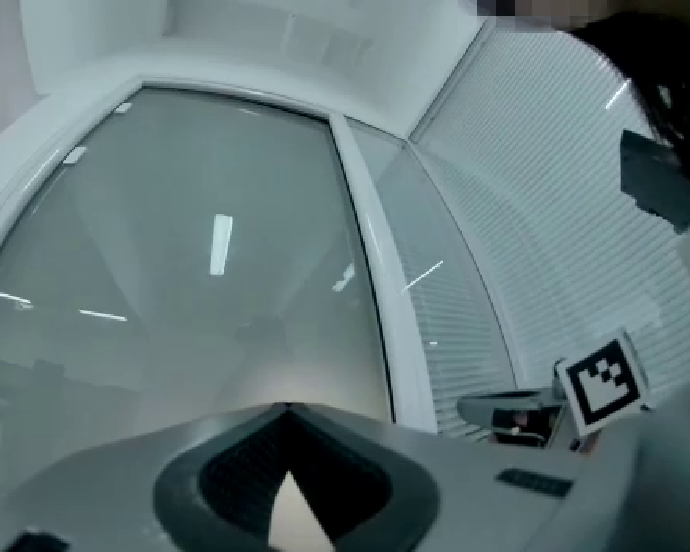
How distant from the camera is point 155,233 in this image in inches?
16.08

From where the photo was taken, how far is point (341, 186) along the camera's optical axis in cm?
80.3

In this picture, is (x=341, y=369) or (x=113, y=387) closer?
(x=113, y=387)

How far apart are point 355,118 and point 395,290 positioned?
109.8cm

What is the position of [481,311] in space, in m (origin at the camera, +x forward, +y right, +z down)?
(0.767, 0.464, 0.116)

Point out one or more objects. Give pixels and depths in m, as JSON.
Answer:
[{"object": "pane", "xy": [183, 343], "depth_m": 0.340}]

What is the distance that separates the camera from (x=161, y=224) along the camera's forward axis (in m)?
0.43

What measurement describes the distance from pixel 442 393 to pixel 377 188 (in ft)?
2.35

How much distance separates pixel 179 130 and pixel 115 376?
2.604 feet

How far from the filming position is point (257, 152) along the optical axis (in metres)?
0.71

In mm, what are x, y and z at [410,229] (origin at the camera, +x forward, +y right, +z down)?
(839, 235, -166)

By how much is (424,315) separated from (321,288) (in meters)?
0.30

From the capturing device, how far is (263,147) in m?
0.74

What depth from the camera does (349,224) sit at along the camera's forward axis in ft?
2.33

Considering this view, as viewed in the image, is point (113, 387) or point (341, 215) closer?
point (113, 387)

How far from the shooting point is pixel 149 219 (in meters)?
0.42

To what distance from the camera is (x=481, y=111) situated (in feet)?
2.81

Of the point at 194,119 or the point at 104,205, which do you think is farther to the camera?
the point at 194,119
